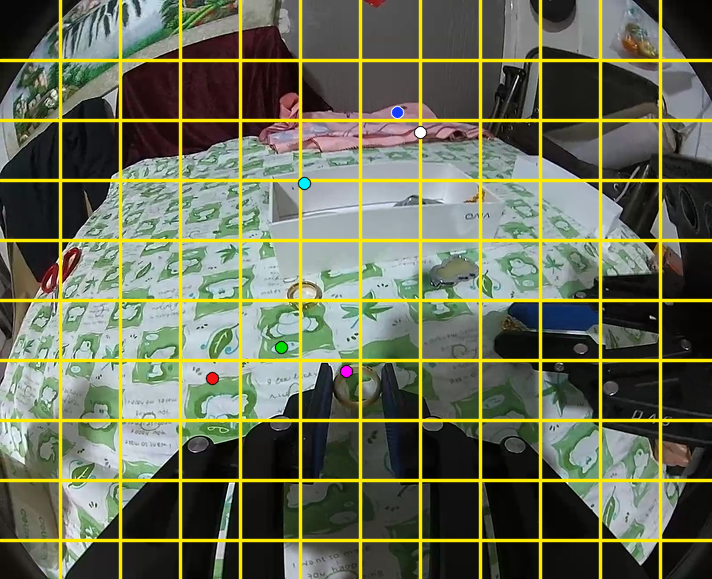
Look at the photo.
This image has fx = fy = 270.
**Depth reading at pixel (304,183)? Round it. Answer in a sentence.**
The estimated depth of pixel (304,183) from the camera is 23 cm.

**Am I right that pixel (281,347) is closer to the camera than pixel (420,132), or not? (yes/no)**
Yes.

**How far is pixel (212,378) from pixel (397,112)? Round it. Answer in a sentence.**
The straight-line distance between pixel (212,378) and pixel (397,112) is 82 cm.

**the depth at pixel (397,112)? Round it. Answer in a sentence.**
From where the picture was taken, pixel (397,112) is about 65 cm away.

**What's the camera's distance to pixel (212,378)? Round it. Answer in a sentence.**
Measured from the camera, pixel (212,378) is 14 cm away.

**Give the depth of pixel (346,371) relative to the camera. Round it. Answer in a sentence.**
The distance from the camera to pixel (346,371) is 14 cm.

